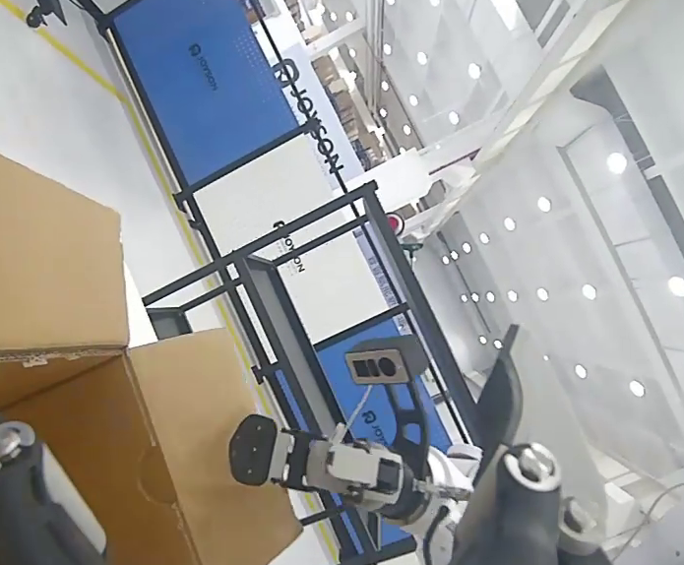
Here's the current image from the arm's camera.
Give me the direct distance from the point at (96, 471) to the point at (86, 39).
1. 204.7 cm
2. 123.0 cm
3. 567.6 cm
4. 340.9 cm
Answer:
4. 340.9 cm
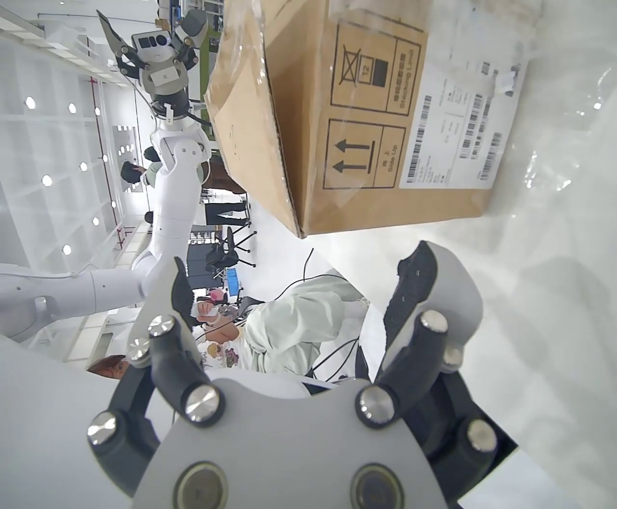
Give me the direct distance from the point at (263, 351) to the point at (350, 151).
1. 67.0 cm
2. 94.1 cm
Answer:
2. 94.1 cm
